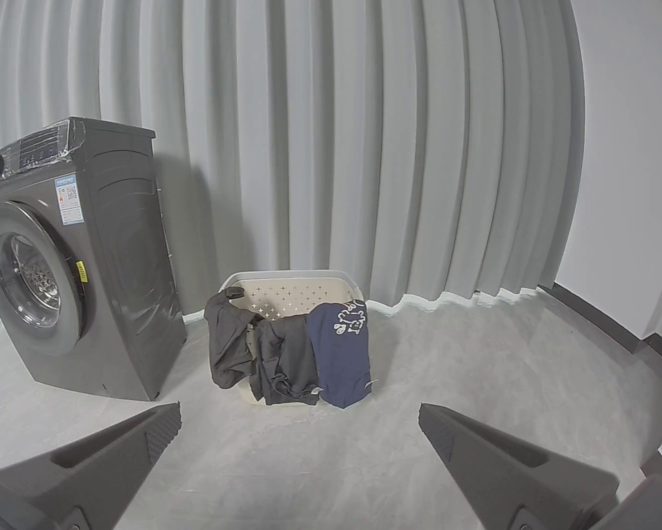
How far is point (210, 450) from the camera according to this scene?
0.542 metres

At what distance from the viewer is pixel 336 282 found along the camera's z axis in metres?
0.833

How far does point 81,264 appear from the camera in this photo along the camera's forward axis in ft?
1.449

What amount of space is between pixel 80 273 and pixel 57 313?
17.3 cm

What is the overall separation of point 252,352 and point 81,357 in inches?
22.29

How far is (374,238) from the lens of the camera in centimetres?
119.9

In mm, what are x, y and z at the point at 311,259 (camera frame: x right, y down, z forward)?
(-86, -26, 1125)

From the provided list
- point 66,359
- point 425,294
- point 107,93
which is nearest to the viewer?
point 66,359

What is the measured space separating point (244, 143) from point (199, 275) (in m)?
0.616

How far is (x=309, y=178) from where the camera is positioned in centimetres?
100.0

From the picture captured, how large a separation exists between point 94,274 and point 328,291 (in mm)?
677

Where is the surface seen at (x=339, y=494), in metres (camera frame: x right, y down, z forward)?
(0.038, 0.536, 0.477)

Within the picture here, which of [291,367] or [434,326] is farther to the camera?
[434,326]

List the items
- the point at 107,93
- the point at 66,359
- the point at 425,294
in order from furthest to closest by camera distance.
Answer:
the point at 425,294 → the point at 107,93 → the point at 66,359

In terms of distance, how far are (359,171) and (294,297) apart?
0.577 meters

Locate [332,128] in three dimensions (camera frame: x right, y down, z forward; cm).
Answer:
(1.9, -56.1, 100.0)

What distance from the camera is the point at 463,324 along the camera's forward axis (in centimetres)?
118.0

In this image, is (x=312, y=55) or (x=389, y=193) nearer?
(x=312, y=55)

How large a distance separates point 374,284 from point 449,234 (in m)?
0.437

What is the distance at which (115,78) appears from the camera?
68.3 centimetres

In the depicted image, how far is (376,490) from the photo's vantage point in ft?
1.602

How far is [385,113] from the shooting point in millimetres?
1010

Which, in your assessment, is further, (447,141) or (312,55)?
(447,141)
